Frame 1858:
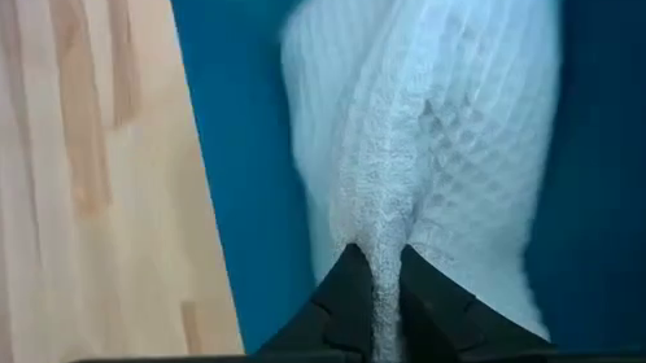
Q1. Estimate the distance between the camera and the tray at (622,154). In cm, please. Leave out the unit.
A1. 14.9

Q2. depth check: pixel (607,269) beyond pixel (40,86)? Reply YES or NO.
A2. NO

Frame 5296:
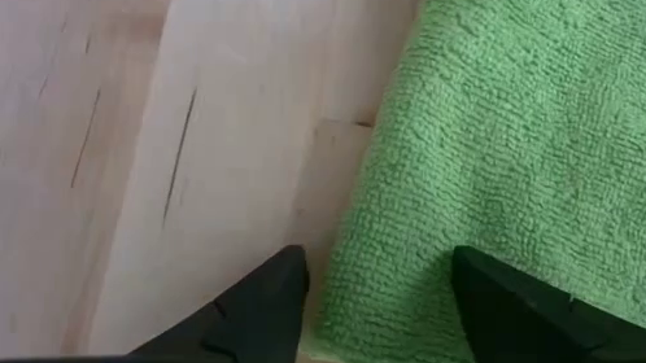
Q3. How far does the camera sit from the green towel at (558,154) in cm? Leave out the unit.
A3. 11.0

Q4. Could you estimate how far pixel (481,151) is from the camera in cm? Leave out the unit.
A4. 10.8

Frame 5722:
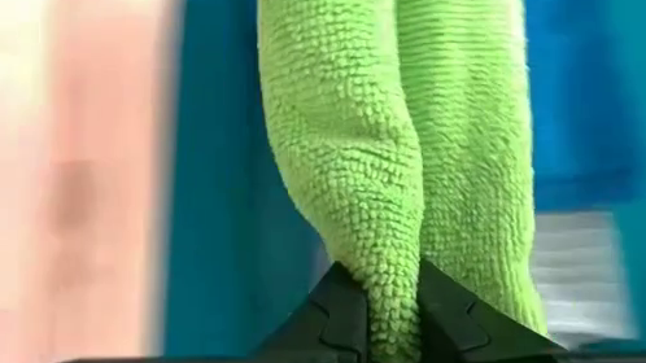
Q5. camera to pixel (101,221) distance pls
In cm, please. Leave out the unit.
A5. 20.0

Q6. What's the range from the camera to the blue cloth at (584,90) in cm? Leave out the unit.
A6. 19.7

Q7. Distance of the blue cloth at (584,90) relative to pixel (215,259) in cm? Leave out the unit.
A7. 19.3

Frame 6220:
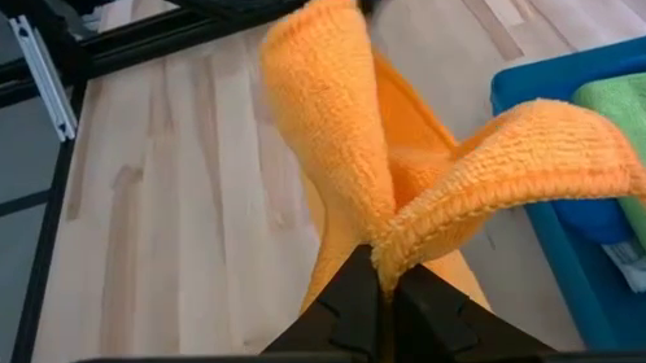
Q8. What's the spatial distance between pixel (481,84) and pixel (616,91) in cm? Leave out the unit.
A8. 14.0

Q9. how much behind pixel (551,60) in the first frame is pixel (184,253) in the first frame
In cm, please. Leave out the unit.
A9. 11.0

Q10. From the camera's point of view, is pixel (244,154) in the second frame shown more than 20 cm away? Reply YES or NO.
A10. NO

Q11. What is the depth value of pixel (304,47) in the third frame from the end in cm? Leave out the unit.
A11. 11.3

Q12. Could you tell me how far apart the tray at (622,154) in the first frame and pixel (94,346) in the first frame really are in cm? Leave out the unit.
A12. 31.5

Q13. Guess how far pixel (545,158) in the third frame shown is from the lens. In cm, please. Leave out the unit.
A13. 18.8

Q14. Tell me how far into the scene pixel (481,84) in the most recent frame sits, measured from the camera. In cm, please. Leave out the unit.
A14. 44.1

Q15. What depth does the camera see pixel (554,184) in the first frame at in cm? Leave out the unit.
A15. 15.7

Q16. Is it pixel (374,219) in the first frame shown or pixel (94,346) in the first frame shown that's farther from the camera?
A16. pixel (94,346) in the first frame shown

